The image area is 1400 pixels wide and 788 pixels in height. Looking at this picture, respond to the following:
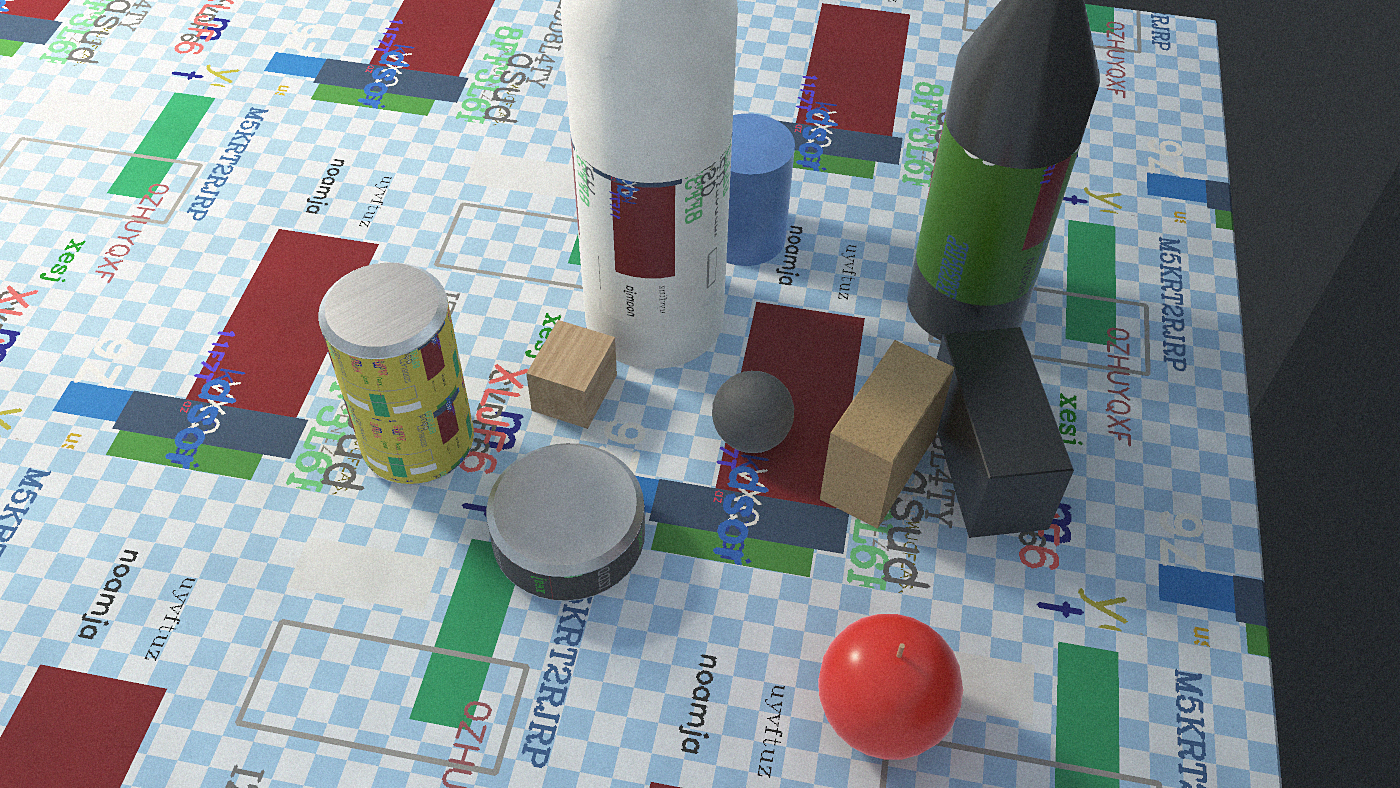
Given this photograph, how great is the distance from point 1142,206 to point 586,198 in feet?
1.351

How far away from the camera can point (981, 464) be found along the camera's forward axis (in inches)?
27.46

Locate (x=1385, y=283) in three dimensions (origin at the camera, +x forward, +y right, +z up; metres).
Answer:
(1.104, 0.579, 0.093)

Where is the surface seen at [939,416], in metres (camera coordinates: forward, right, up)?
(0.756, 0.139, -0.013)

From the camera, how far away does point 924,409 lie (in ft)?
2.316

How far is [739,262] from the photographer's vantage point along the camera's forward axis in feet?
2.813

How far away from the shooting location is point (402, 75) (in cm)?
97.3

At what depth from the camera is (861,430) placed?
0.697 meters

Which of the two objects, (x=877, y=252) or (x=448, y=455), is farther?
(x=877, y=252)

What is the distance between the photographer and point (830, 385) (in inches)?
31.47

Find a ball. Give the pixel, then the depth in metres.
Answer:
[753, 411], 0.732 metres

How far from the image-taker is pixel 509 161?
91.8cm

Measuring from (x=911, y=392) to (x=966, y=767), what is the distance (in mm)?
198

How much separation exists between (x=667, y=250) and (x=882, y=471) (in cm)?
16.9

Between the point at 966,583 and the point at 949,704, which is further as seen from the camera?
the point at 966,583

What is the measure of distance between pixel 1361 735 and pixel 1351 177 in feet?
5.017

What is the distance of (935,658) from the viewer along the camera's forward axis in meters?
0.621

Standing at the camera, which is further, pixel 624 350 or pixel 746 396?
pixel 624 350

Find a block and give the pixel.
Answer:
[572, 374]
